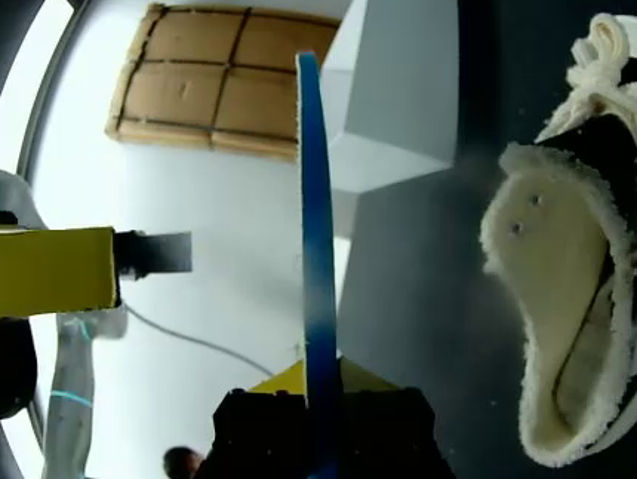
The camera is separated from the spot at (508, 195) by 13 cm.
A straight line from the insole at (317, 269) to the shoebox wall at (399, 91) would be 32 cm long.
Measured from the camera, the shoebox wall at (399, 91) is 33 cm away.
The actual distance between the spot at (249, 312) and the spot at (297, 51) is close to 133 cm.
